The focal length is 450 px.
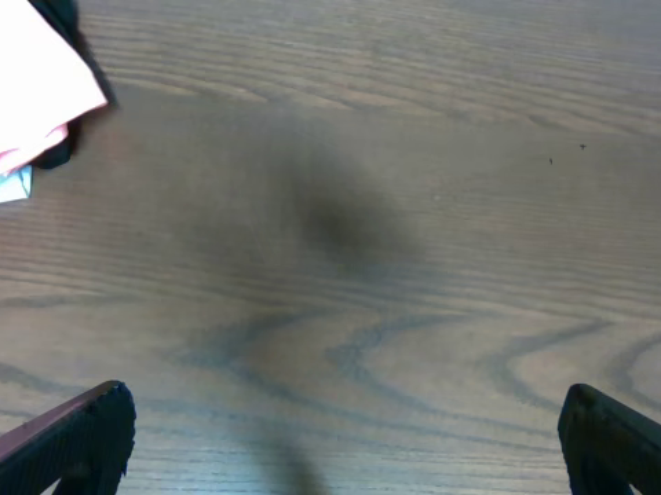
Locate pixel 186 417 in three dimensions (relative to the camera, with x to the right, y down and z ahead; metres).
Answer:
(-0.095, 0.113, 0.297)

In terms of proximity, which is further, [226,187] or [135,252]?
[226,187]

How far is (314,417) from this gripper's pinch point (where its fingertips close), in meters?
0.223

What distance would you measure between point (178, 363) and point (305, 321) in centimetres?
9.2

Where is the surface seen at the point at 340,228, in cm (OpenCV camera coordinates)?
(0.8, -1.5, 35.3)

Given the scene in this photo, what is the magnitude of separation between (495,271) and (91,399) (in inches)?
12.54

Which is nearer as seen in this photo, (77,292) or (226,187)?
(77,292)

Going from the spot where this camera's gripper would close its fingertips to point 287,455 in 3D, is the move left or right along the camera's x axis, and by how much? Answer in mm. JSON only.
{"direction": "left", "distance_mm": 30}

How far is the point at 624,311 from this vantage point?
0.345 meters

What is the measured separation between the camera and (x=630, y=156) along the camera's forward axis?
399 millimetres

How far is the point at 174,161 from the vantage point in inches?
14.31

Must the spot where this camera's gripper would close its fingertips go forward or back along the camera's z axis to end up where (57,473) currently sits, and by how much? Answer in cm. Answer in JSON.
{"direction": "back", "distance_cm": 2.3}

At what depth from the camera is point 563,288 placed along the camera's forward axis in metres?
0.349

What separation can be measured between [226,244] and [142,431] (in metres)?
0.139

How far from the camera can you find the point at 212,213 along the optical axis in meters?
0.350

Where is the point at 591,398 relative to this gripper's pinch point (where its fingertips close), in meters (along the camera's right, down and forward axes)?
(0.048, -0.005, -0.012)

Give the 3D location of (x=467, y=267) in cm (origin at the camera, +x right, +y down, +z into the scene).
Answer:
(10.8, 1.6, 34.9)

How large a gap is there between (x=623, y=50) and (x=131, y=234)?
0.501 m

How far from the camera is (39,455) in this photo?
6.8cm

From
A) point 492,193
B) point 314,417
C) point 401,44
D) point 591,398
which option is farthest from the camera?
point 401,44

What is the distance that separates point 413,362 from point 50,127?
310 millimetres

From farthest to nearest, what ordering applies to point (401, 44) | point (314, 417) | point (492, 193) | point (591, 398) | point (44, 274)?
1. point (401, 44)
2. point (492, 193)
3. point (44, 274)
4. point (314, 417)
5. point (591, 398)

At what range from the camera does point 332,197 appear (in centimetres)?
36.2

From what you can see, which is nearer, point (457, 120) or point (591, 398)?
point (591, 398)

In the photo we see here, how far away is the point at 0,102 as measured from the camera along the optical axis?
0.317m

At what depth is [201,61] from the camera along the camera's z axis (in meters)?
0.402

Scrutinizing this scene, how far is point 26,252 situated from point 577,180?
0.446 m
